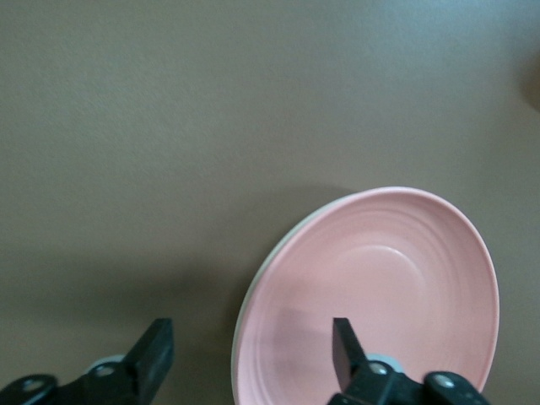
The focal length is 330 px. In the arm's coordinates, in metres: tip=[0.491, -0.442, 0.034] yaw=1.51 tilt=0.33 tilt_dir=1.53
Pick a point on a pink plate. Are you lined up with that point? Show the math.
Pink plate: pixel (391, 259)
Spot straight below the gripper: (239, 309)
Gap right in the picture ~ 0.112 m
Gap up in the picture ~ 0.017 m
Picture right, in the arm's axes = (cos(yaw), sin(yaw)) = (cos(1.51), sin(1.51)) = (0.061, 0.998)
Picture up, in the arm's axes = (-sin(yaw), cos(yaw)) = (-0.998, 0.061)
Move = gap right * picture right + gap up * picture up = 0.112 * (0.061, 0.998) + 0.017 * (-0.998, 0.061) = (-0.010, 0.113) m
Goal = tip + move = (0.491, -0.442) + (-0.010, 0.113) = (0.481, -0.329) m
Distance to move = sqrt((-0.010)**2 + 0.113**2) = 0.113 m
Lined up (within 0.02 m)? 0.113 >= 0.02, so no
